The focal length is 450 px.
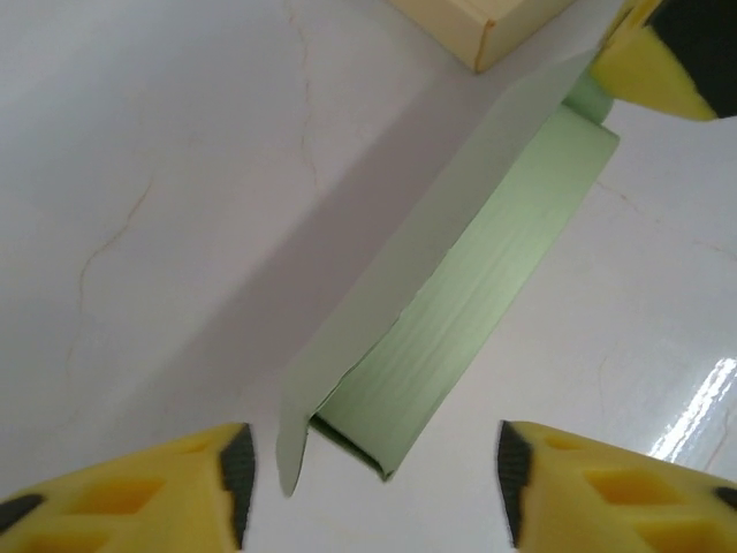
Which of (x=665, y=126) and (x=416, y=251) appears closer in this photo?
(x=416, y=251)

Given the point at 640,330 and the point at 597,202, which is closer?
the point at 640,330

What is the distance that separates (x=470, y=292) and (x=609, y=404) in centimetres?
14.3

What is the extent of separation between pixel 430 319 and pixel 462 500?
0.133 meters

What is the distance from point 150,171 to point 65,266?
0.080m

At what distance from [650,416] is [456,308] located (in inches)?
6.25

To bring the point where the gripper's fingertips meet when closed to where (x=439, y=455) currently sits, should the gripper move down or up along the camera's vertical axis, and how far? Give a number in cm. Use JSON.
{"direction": "down", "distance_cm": 6.0}

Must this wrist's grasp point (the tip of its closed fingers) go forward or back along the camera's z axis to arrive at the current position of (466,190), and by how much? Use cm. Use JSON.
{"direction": "forward", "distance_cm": 5.2}

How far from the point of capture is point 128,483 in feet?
0.235

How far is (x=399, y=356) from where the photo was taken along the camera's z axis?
14.6cm

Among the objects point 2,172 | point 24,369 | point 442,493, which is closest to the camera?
point 442,493

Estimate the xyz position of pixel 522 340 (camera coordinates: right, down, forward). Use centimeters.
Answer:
(8.5, 3.6, 25.0)

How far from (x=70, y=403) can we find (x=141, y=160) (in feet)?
0.517

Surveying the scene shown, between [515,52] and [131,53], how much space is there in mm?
272

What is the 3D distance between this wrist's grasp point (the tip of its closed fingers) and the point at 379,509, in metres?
0.163

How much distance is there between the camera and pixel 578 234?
0.865 feet

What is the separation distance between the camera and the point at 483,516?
0.228m

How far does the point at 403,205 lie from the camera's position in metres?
0.277

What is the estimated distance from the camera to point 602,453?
0.074 m

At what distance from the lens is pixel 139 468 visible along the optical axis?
7.2cm

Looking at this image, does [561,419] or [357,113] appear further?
[357,113]

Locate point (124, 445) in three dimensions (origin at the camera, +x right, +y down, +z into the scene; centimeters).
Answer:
(-13.7, 9.5, 25.1)

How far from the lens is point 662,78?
0.410ft

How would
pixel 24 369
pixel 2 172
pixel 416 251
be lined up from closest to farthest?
1. pixel 416 251
2. pixel 24 369
3. pixel 2 172

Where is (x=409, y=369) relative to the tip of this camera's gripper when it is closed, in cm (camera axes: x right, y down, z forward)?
(1.1, -0.5, 5.3)

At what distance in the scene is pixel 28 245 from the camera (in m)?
0.290

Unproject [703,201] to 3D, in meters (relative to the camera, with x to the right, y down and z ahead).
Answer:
(0.196, -0.044, 0.263)
